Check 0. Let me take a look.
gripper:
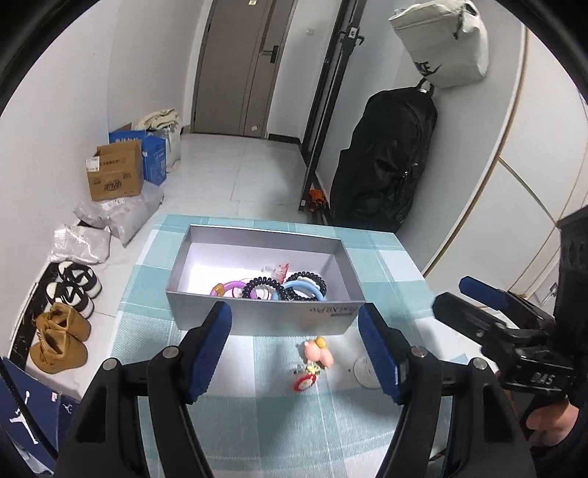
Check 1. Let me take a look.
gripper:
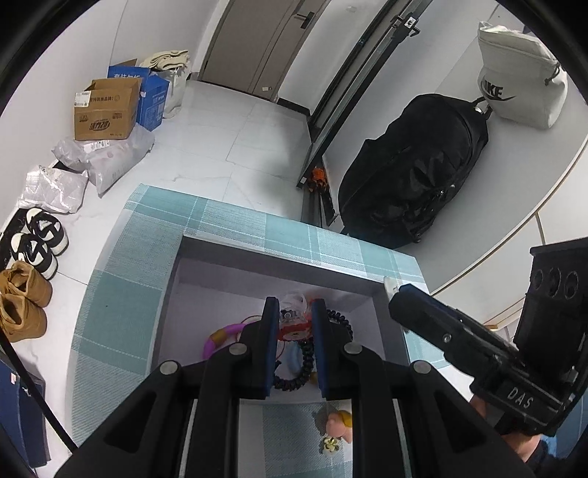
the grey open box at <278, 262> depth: 16.0 centimeters
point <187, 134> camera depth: 102.2 centimeters
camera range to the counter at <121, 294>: 13.9 centimeters
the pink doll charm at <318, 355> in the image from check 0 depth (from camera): 19.5 centimeters
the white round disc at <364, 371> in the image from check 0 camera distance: 20.4 centimeters
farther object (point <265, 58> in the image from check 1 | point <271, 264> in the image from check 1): point <265, 58> in the image from check 1
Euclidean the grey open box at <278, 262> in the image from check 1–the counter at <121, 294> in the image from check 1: 13.0 centimeters
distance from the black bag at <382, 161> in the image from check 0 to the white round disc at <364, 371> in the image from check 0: 44.3 centimeters
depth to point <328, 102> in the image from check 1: 164.7 centimeters
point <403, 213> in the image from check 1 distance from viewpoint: 45.1 centimeters
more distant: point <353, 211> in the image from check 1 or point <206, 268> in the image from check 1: point <353, 211> in the image from check 1
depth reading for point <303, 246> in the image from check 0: 26.9 centimeters
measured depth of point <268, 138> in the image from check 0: 224.7 centimeters
